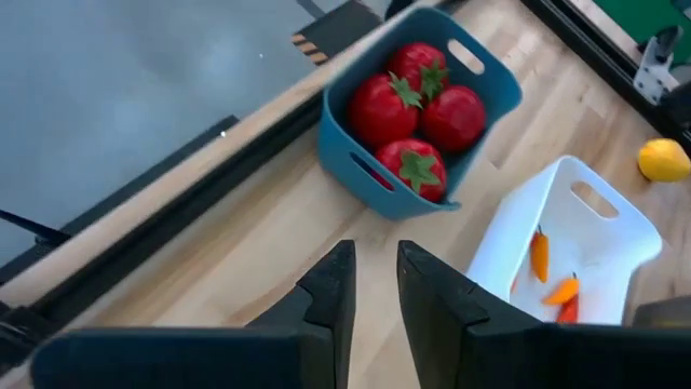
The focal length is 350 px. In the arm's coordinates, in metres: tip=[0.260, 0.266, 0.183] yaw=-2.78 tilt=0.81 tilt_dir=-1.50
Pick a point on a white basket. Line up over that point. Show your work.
White basket: at (600, 246)
Where the gripper would land: (291, 316)
Offset right in the picture ≈ 0.335 m
Offset up in the picture ≈ 0.078 m
Picture right, in the arm's axes = (cos(yaw), sin(yaw)) = (cos(-2.78), sin(-2.78)) = (-0.935, -0.354)
Picture up, in the arm's axes = (-sin(yaw), cos(yaw)) = (0.354, -0.935)
Move = offset right · picture right + offset up · picture up = 0.335 · (-0.935, -0.354) + 0.078 · (0.354, -0.935) = (-0.286, -0.192) m
Target = tip + move = (0.260, 0.266) + (-0.286, -0.192) = (-0.026, 0.074) m
Length of the move = √((-0.286)² + (-0.192)²) = 0.344 m
Lined up to begin with (within 0.02 m)? 0.344 ≥ 0.02, so no
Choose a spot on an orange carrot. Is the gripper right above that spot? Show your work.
Orange carrot: at (541, 242)
Where the gripper would land: (291, 316)
Offset right in the picture ≈ 0.268 m
Offset up in the picture ≈ 0.083 m
Picture right, in the arm's axes = (cos(yaw), sin(yaw)) = (cos(-2.78), sin(-2.78)) = (-0.935, -0.354)
Picture up, in the arm's axes = (-sin(yaw), cos(yaw)) = (0.354, -0.935)
Move = offset right · picture right + offset up · picture up = 0.268 · (-0.935, -0.354) + 0.083 · (0.354, -0.935) = (-0.221, -0.172) m
Target = tip + move = (0.260, 0.266) + (-0.221, -0.172) = (0.039, 0.094) m
Length of the move = √((-0.221)² + (-0.172)²) = 0.280 m
Lined up (within 0.02 m)? 0.280 ≥ 0.02, so no
